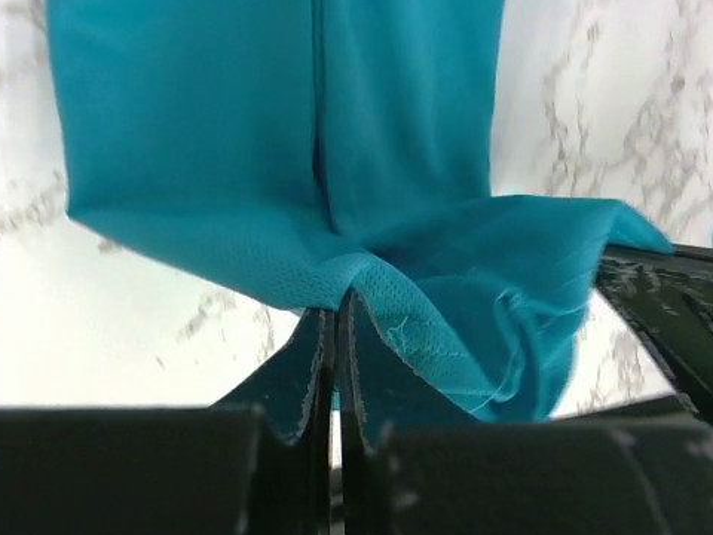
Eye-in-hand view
How much further away from here is the spot at (x=520, y=106) than the spot at (x=220, y=30)? Roughly is fine. Answer in a sentence.
=> Taking the spot at (x=220, y=30) as the reference, the spot at (x=520, y=106) is farther away by 3 inches.
What distance is the spot at (x=577, y=277) from the camera at? Roughly is fine. Answer in a sentence.
=> In camera coordinates, the spot at (x=577, y=277) has a depth of 8 inches.
Quick one: depth of the spot at (x=529, y=312)? Roughly is fine. Answer in a sentence.
=> From the lens, the spot at (x=529, y=312) is about 7 inches away.
Camera-to-spot at (x=104, y=171) range? Roughly is fine. Answer in a sentence.
=> The estimated depth of the spot at (x=104, y=171) from the camera is 9 inches.
Camera-to-spot at (x=416, y=137) range? Roughly is fine. Answer in a sentence.
=> The z-distance from the camera to the spot at (x=416, y=137) is 11 inches.
Estimate, in the real 3D scene, the distance from the spot at (x=220, y=30) to the spot at (x=577, y=277). Roughly is fine. Answer in a sentence.
=> The distance of the spot at (x=220, y=30) from the spot at (x=577, y=277) is about 7 inches.
